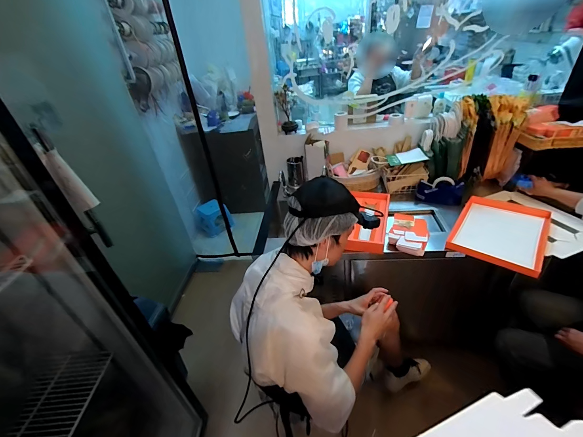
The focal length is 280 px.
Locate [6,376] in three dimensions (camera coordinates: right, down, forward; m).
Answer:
(-0.829, 0.458, 0.801)

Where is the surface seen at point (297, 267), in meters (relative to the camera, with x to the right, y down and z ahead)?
(0.016, 0.141, 0.787)

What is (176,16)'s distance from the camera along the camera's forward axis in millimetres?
2217

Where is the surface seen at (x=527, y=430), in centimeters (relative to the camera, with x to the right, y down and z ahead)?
(41.0, 36.9, 48.0)

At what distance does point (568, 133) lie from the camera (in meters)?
1.272

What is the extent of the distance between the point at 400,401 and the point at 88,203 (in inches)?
69.27

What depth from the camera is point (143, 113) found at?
6.279 feet

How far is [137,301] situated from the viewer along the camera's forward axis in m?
1.271

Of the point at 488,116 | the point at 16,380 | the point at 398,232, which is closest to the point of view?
the point at 16,380

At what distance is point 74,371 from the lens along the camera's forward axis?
2.917 ft

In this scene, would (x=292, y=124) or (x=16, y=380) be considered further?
(x=292, y=124)

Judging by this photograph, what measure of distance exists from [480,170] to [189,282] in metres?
2.124

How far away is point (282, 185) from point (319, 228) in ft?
3.115

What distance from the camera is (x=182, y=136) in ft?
8.267

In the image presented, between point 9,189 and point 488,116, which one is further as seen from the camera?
point 9,189

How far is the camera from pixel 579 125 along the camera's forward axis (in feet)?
4.176

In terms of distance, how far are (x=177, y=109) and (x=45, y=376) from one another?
2085mm

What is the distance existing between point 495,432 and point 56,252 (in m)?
1.699

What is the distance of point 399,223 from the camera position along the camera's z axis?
4.064 feet

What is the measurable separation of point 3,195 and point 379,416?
2307 mm

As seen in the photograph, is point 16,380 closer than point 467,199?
Yes

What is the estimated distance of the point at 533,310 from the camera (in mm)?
1175

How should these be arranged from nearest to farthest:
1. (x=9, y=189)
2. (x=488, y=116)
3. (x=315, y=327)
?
(x=315, y=327) < (x=488, y=116) < (x=9, y=189)
